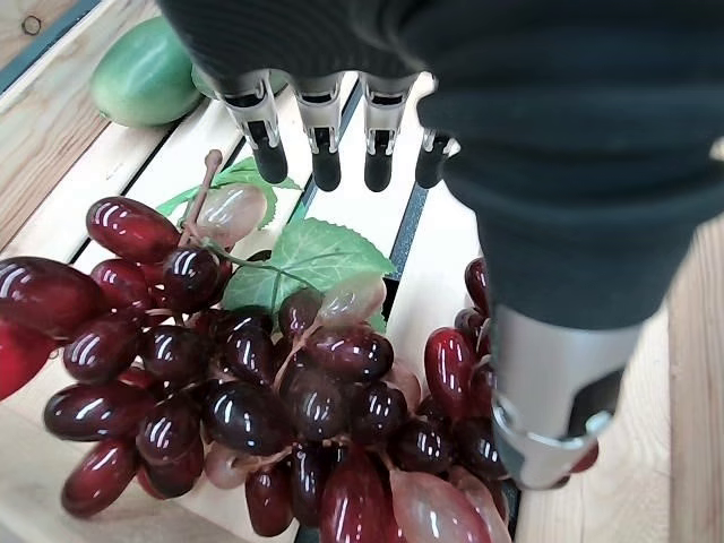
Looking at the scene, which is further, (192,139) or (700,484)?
(192,139)

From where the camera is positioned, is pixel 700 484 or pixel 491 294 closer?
pixel 491 294

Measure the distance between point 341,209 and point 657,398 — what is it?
8.10 inches

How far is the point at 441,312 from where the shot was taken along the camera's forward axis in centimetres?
20.3

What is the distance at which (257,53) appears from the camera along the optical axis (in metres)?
0.073

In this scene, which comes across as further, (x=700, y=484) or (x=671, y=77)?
(x=700, y=484)

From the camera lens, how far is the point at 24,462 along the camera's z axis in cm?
14.7

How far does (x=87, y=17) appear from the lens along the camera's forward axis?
0.258 meters

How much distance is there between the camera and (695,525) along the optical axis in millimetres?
150

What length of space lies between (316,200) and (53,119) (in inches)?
7.84

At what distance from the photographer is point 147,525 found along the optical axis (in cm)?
14.0

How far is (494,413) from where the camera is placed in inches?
3.16

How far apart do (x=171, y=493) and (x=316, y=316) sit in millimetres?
83

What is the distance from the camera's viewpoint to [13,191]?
23.7 cm

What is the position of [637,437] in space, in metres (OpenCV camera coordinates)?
(0.129, 0.071, 0.172)

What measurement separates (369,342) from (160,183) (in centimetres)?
22.0

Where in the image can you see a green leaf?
[300, 260]

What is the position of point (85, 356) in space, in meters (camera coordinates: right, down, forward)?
(-0.086, 0.020, 0.107)
